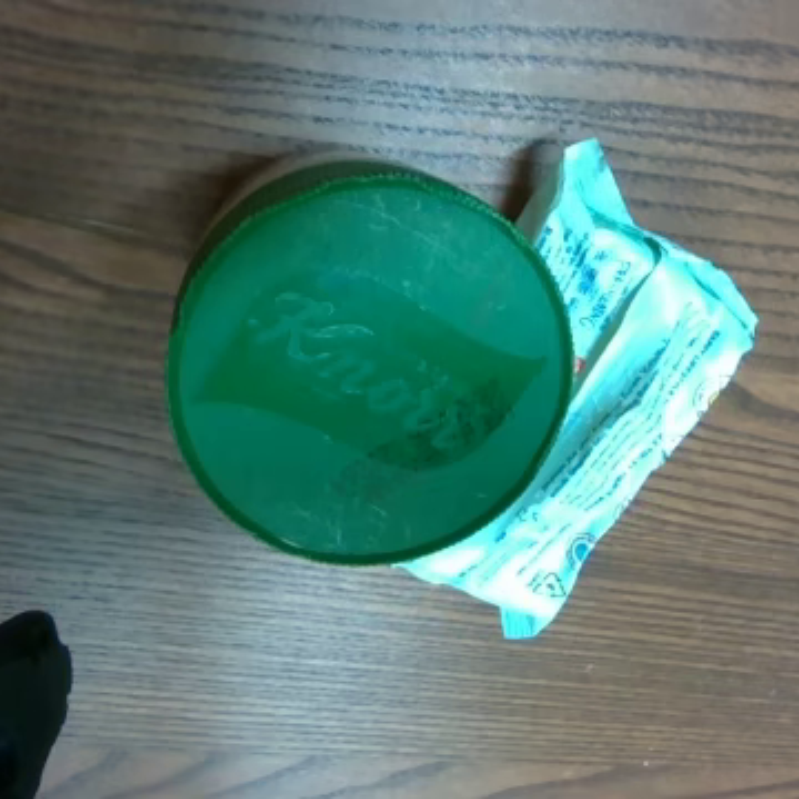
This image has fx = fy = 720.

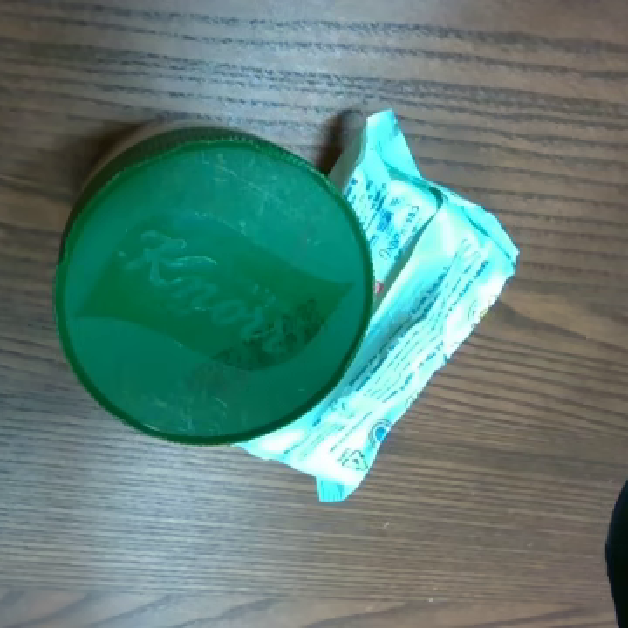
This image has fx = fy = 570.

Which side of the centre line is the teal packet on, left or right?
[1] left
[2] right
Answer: 2
